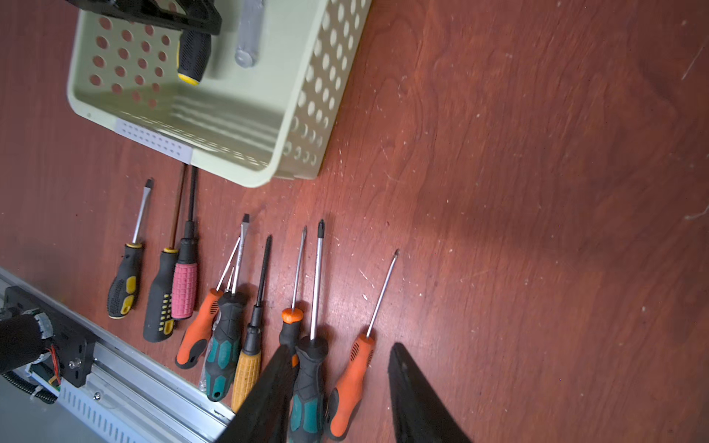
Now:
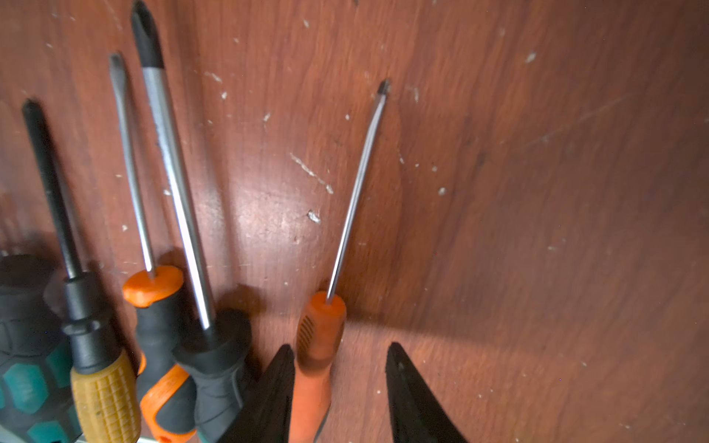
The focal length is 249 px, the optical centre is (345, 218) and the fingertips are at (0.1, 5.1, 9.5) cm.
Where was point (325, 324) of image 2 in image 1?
[364, 348]
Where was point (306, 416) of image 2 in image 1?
[349, 398]
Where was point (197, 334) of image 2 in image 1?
[306, 341]
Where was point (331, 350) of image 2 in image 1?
[366, 364]
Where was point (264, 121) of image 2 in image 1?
[351, 255]
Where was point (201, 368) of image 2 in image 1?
[308, 354]
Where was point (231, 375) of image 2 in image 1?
[317, 366]
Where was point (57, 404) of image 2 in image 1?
[230, 368]
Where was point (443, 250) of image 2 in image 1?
[422, 322]
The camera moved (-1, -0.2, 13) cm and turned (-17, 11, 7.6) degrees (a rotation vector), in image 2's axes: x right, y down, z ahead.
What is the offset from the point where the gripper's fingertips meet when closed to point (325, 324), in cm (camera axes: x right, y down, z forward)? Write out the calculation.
Same point in image 1: (364, 348)
Lens distortion: small, but non-square pixels can throw off triangulation
Estimated depth ~ 9.1 cm
Right of the camera ~ -0.7 cm
Down from the camera ~ 3.6 cm
Offset = (right, down, depth) - fingertips = (-0.7, 3.6, 9.1) - (0.1, 5.1, 9.5) = (-0.8, -1.5, -0.4) cm
Between the fingers? maybe
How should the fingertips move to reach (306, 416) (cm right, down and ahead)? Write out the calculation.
Same point in image 1: (349, 398)
Lens distortion: small
Corrected for the turn = (349, 398) rotated by (17, -11, -7.6) degrees = (320, 305)
Disparity in y = 305 - 416 = -111 px
Pixels from centre = 305 - 218 = 87 px
Depth = (focal length * move down - pixels from centre * move ahead) / disparity = (249 * (-0.2) - 87 * 13) / (-111) = (-49.8 - 1131) / (-111) = -1180.8 / (-111) = 10.6 cm
Right of the camera ~ -1.6 cm
Down from the camera ~ 7.9 cm
Offset = (right, down, depth) - fingertips = (-1.6, 7.9, 10.6) - (0.1, 5.1, 9.5) = (-1.7, 2.8, 1.1) cm
Between the fingers? no
